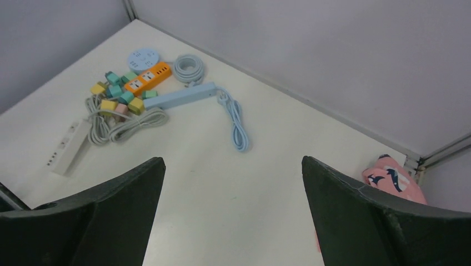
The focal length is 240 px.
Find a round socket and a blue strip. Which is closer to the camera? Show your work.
Round socket: at (143, 57), depth ≈ 82.9 cm
Blue strip: at (180, 97), depth ≈ 74.5 cm
Depths: 74.5 < 82.9
Closer: blue strip
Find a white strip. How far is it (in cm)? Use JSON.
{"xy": [66, 147], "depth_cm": 63.0}
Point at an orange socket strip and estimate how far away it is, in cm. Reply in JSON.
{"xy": [146, 77], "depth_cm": 78.3}
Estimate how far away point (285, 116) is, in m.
0.769
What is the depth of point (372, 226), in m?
0.073
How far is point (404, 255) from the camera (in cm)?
6.2
